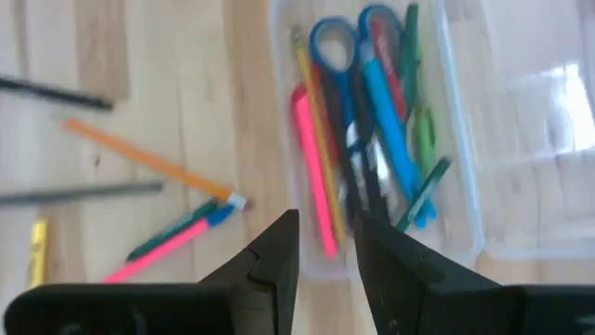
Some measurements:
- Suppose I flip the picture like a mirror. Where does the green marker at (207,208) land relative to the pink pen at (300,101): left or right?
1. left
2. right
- 2
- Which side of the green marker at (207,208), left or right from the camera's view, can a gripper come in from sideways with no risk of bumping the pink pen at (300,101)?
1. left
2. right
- 1
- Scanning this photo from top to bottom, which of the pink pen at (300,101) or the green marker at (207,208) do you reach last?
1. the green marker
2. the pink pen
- 1
